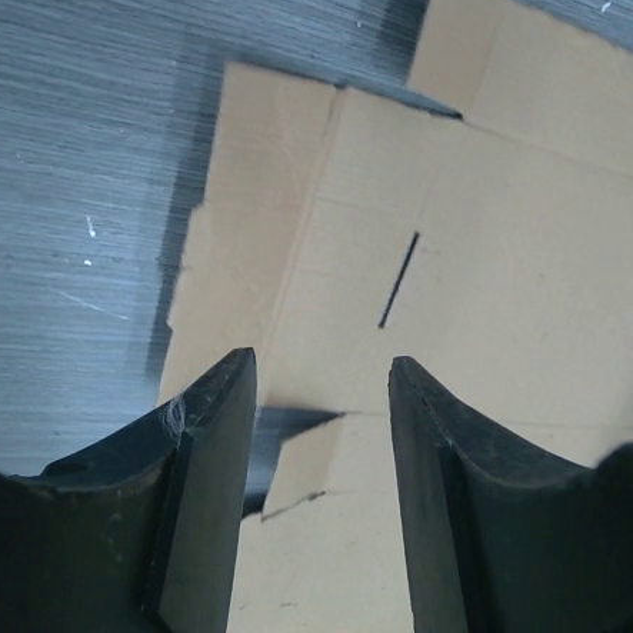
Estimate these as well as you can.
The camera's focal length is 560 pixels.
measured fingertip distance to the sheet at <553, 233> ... 9.1 inches
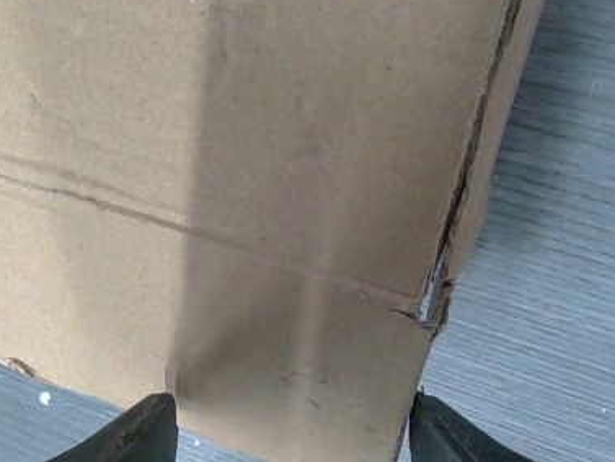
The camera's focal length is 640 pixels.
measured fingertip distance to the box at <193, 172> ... 2.2 inches
